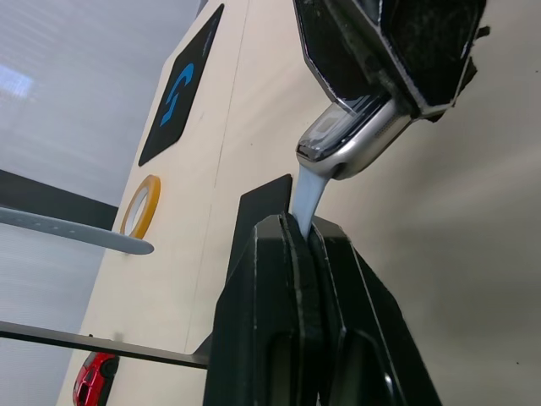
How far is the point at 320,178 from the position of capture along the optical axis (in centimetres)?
7.5

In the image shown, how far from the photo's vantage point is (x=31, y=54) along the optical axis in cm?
83.4

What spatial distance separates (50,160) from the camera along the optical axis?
805 millimetres

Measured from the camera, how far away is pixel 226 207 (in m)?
0.318

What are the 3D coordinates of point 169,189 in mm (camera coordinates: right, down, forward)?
(-146, -20, 491)

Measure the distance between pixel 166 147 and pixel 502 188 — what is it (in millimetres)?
532

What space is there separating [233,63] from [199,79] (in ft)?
0.424

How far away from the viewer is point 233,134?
36.2cm

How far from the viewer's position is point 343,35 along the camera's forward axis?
0.062 metres

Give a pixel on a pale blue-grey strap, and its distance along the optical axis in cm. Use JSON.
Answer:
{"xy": [304, 199], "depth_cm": 7.8}

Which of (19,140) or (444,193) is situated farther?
(19,140)

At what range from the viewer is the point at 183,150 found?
1.637 ft

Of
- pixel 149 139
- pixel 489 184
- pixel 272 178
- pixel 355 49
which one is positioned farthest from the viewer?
pixel 149 139

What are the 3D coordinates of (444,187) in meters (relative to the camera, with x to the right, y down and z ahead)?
(0.077, -0.007, 0.145)

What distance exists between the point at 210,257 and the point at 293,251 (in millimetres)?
252

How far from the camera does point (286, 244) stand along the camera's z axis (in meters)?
0.070

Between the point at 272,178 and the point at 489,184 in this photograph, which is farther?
the point at 272,178
